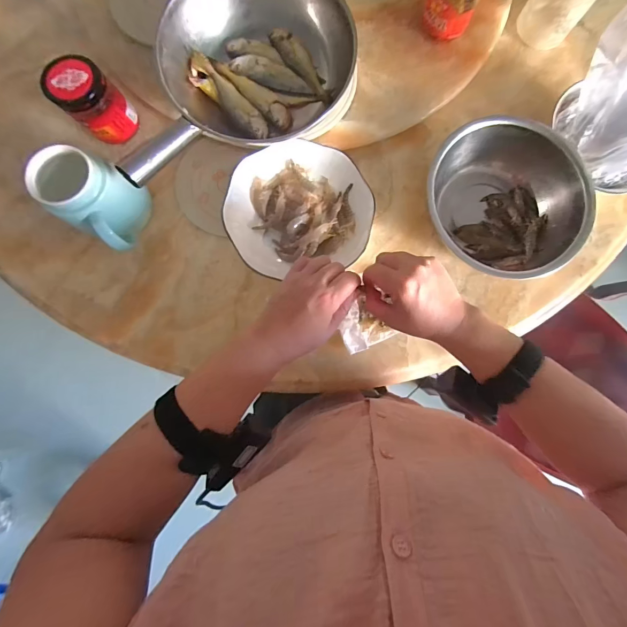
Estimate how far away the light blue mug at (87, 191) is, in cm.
41.4
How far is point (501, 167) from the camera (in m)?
0.422
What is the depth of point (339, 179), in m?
0.443
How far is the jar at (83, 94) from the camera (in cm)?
44.3
